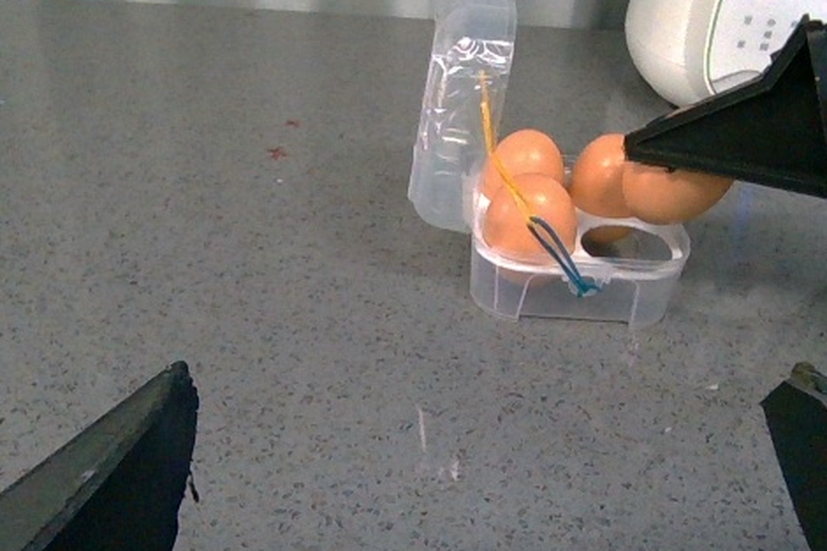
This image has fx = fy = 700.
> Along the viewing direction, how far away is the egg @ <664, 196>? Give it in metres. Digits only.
0.298
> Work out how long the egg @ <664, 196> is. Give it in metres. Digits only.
0.038
